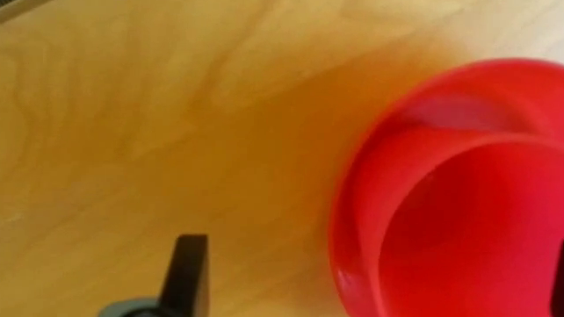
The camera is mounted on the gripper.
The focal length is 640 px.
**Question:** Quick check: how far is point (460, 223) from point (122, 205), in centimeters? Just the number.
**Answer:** 13.1

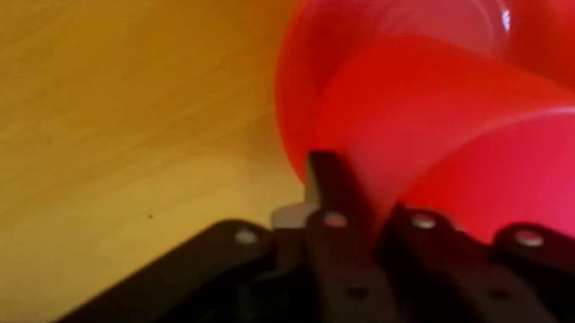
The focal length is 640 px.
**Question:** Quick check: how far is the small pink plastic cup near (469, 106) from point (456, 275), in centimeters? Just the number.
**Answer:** 5.3

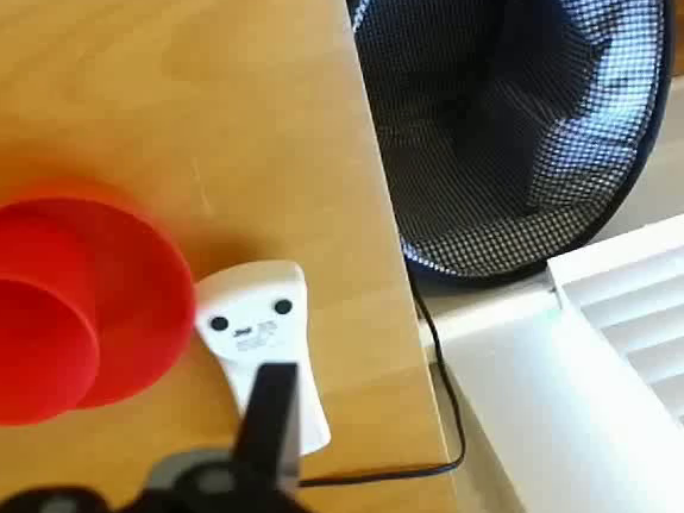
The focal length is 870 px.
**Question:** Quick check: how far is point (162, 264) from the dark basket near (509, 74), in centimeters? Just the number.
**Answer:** 60.5

